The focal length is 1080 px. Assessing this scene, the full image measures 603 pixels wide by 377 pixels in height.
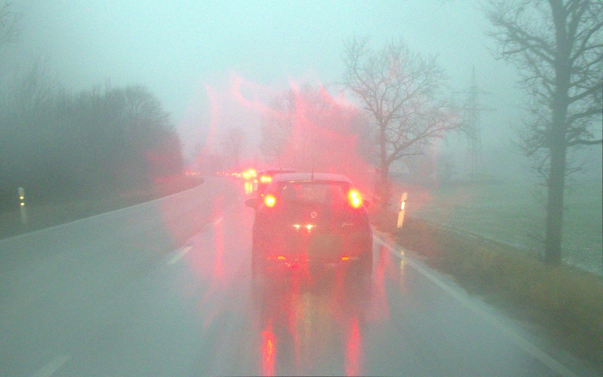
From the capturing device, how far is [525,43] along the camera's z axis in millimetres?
27282

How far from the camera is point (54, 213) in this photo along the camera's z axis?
26820mm

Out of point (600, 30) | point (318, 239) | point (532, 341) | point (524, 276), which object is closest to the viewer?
point (532, 341)

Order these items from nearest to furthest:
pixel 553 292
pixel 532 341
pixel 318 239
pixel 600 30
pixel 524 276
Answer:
1. pixel 532 341
2. pixel 553 292
3. pixel 318 239
4. pixel 524 276
5. pixel 600 30

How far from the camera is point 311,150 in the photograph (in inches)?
548

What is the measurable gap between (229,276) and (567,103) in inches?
607

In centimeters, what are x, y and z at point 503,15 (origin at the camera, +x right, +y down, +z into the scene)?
(520, -428, 2737)

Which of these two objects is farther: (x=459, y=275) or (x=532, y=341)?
(x=459, y=275)

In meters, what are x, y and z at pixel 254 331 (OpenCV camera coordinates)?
(-0.57, 1.84, 13.65)

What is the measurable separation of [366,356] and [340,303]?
0.75 meters

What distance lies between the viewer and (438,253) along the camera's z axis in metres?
19.6

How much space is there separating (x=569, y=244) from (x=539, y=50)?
4921mm

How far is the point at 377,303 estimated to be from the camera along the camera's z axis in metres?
13.7

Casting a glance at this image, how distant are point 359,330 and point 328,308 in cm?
49

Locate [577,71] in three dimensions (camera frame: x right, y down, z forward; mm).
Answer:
(6882, -2784, 26619)

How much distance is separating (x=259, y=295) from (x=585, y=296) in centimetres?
413

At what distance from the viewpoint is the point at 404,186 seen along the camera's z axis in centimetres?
2665

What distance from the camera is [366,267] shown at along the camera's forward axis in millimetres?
13790

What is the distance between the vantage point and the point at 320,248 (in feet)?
45.2

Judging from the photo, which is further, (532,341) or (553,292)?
(553,292)

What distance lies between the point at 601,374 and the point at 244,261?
20.7 ft

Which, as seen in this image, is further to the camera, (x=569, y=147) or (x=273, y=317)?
(x=569, y=147)

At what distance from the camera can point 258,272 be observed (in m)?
13.8
